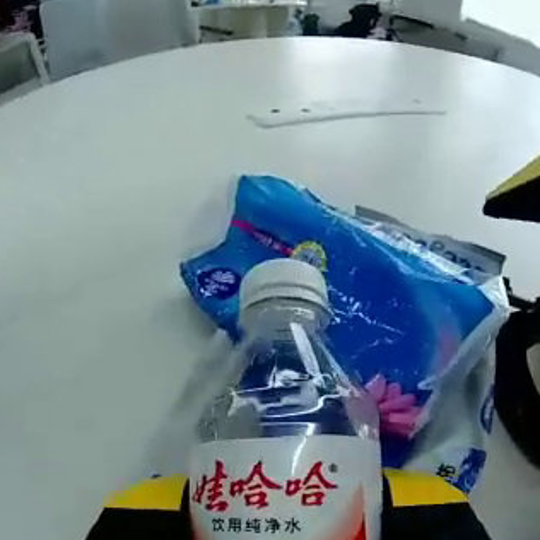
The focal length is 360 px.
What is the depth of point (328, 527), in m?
0.068
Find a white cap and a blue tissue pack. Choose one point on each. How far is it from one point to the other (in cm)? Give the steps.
White cap: pixel (279, 277), depth ≈ 11.8 cm
Blue tissue pack: pixel (419, 313), depth ≈ 13.6 cm
Difference in the image plane ≈ 5.7 cm
Depth difference = 13.6 - 11.8 = 1.8 cm
Straight-line distance = √(difference in the image plane² + depth difference²) = √(5.7² + 1.8²) = 6.0 cm
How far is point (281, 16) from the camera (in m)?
2.361
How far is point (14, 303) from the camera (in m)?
0.191
